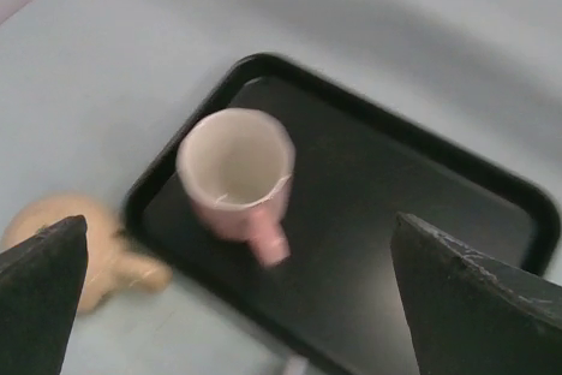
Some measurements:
**Question:** Right or left: which way would the tray seen at column 376, row 170 need to move to be horizontally centred in the frame?
**Answer:** left

**Question:** Do the gripper's fingertips sit more than 20 centimetres away from the mug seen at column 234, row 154, measured in a straight line? (yes/no)
**Answer:** Yes

